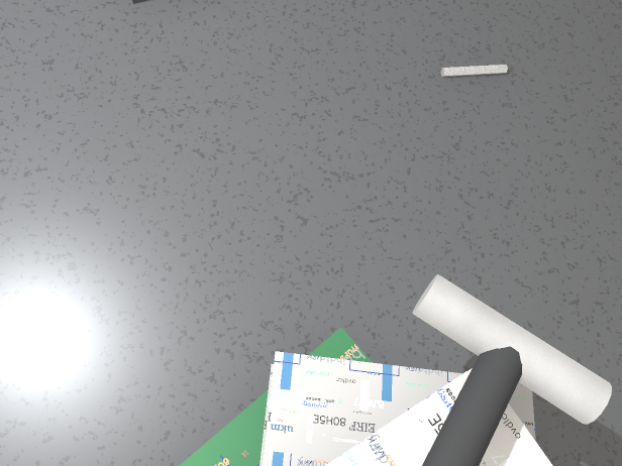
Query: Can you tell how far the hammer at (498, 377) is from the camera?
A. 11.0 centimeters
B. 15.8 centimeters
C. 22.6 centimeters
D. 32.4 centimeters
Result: D
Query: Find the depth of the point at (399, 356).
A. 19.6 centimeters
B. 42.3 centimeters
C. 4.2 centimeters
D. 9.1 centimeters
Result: B
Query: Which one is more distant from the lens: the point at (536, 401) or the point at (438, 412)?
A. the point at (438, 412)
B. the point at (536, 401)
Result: B
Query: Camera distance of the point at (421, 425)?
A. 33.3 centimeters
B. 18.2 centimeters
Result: A
